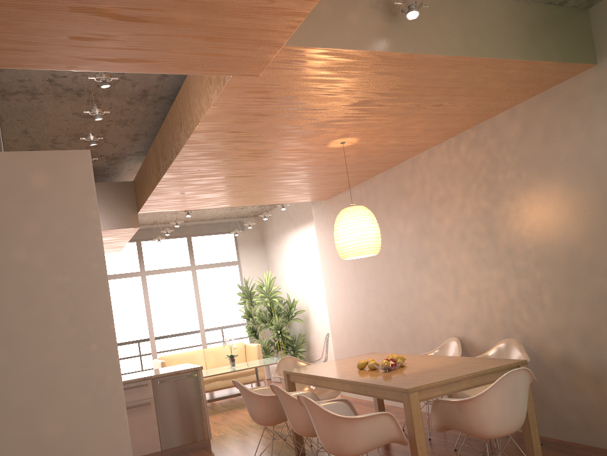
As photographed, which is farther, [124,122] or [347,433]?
[124,122]

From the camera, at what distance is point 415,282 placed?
611cm

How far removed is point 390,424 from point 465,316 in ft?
7.51

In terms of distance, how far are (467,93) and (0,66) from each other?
123 inches

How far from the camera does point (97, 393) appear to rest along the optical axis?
92.7 inches

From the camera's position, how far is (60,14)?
2.09 metres

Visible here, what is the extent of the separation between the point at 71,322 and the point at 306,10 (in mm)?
1643

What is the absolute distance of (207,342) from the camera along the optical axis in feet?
36.7

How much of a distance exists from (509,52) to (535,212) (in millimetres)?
1452

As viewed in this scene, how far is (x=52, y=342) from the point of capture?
7.62ft

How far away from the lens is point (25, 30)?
2.15m

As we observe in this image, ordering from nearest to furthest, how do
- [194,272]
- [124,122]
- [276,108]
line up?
[276,108]
[124,122]
[194,272]

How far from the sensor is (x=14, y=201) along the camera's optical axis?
93.2 inches

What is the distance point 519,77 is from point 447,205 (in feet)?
5.60

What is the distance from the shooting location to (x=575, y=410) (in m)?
4.31

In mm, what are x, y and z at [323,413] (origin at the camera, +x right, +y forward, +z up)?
(128, 3374, -1159)

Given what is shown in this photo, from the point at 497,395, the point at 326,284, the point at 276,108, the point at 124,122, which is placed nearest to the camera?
the point at 497,395

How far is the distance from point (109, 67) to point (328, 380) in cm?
291

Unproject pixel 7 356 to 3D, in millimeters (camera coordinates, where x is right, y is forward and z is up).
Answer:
(-1232, 2240, -530)

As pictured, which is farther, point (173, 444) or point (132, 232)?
point (132, 232)

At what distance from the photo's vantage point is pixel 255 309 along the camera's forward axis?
1119 cm

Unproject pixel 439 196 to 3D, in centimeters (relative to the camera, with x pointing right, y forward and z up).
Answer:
(137, 565, 31)
